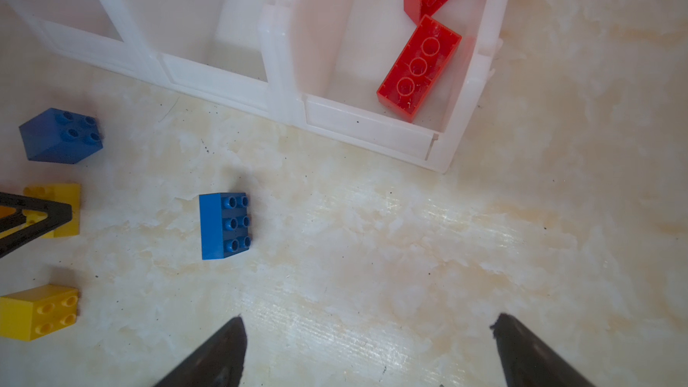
Query: Should I advise someone starting from the red lego at (432, 45) to search to the left in the image for the yellow brick at (71, 192)?
Result: yes
Query: Would a block dropped immediately to the image-left of the red lego at (432, 45) crowd the space between the red lego at (432, 45) and the blue lego at (68, 133)?
Result: yes
